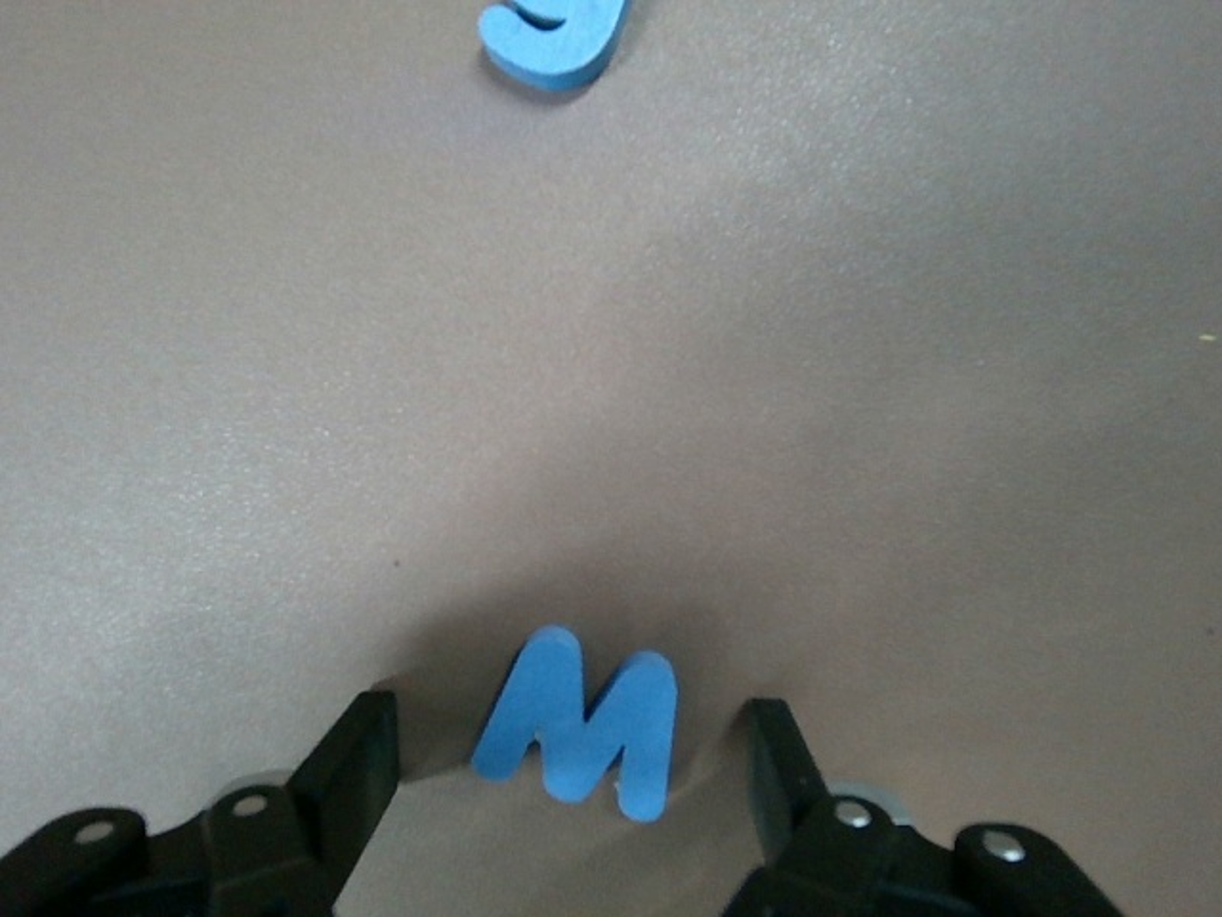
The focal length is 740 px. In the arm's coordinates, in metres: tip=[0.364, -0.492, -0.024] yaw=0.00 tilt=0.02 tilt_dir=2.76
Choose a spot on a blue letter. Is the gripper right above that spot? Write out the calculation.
Blue letter: at (541, 705)
Spot straight below the gripper: (570, 746)
Error right in the picture ≈ -0.003 m
Error up in the picture ≈ 0.019 m
Picture right, in the arm's axes = (cos(yaw), sin(yaw)) = (cos(0.00), sin(0.00)) = (1.000, 0.000)
Picture up, in the arm's axes = (-sin(yaw), cos(yaw)) = (0.000, 1.000)
Move = error right · picture right + error up · picture up = -0.003 · (1.000, 0.000) + 0.019 · (0.000, 1.000) = (-0.003, 0.019) m
Target = tip + move = (0.364, -0.492) + (-0.003, 0.019) = (0.361, -0.473) m
Distance to move = √((-0.003)² + 0.019²) = 0.019 m
Lined up (within 0.02 m)? 0.019 < 0.02, so yes
